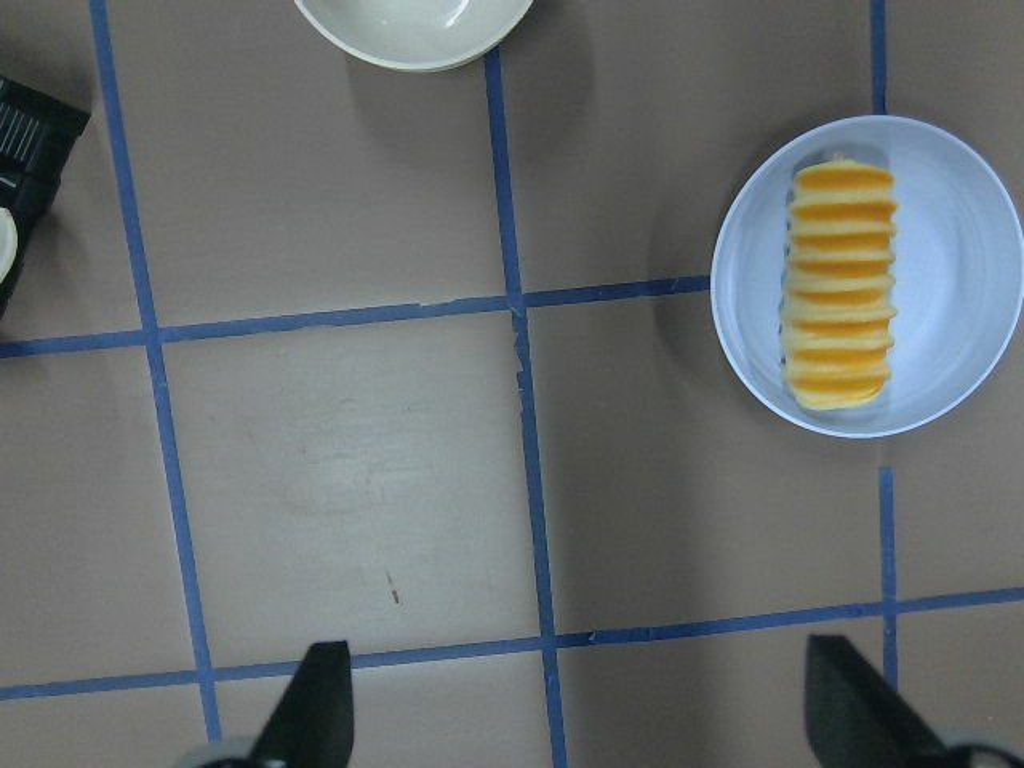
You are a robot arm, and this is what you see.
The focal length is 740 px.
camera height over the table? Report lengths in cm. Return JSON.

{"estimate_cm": 49.0}

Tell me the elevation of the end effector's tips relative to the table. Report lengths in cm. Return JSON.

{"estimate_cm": 34.0}

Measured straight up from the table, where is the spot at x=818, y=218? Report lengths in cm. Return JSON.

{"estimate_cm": 3.4}

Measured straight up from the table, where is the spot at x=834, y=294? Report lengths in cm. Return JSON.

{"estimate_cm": 4.3}

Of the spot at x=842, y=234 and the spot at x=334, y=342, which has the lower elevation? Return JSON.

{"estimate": "spot at x=334, y=342"}

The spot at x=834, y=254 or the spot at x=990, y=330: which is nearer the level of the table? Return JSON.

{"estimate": "spot at x=990, y=330"}

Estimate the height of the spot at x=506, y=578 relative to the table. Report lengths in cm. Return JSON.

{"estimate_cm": 0.0}

